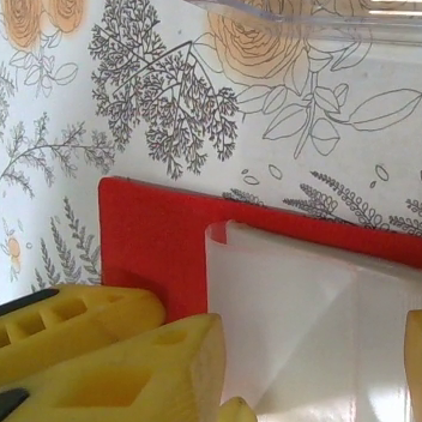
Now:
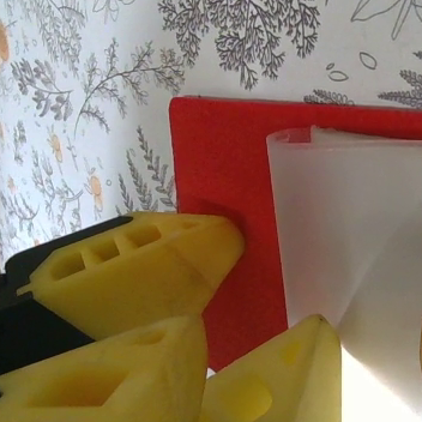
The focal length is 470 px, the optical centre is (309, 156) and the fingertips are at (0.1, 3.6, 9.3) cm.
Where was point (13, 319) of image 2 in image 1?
out of view
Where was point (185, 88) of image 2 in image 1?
[114, 168]
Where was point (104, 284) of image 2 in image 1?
[29, 359]
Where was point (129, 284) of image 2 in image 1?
[55, 359]
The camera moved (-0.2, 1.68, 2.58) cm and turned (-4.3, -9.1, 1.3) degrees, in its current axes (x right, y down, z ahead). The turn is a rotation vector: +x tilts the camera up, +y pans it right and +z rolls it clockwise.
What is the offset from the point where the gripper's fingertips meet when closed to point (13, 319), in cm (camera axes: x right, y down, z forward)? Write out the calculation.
Match in image 1: out of view, so can't triangulate
Depth ~ 12.7 cm
Right of the camera = (x - centre x) * depth / focal length = (13 - 309) * 12.7 / 470 = -8.0 cm
Down from the camera = (y - centre y) * depth / focal length = (319 - 156) * 12.7 / 470 = 4.4 cm
From the fingertips = (right, down, depth) - fingertips = (-8.0, 4.4, 12.7) - (0.1, 3.6, 9.3) = (-8.1, 0.8, 3.4) cm
Would the fingertips close on that exact spot? no
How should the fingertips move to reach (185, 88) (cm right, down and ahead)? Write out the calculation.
Match in image 1: (114, 168)
Lens distortion: small
Corrected for the turn = (114, 168) rotated by (4.3, 9.1, -1.3) degrees = (197, 136)
Disparity in y = 136 - 88 = 48 px
Pixels from centre = 136 - 156 = -20 px
Depth = (focal length * move down - pixels from centre * move ahead) / disparity = (470 * 1.68 - (-20) * 2.58) / 48 = (789.6 - (-51.6)) / 48 = 841.2 / 48 = 17.5 cm
Right of the camera = (x - centre x) * depth / focal length = (185 - 309) * 17.5 / 470 = -4.6 cm
Down from the camera = (y - centre y) * depth / focal length = (88 - 156) * 17.5 / 470 = -2.5 cm
From the fingertips = (right, down, depth) - fingertips = (-4.6, -2.5, 17.5) - (0.1, 3.6, 9.3) = (-4.7, -6.1, 8.2) cm
Would the fingertips close on that exact spot? no
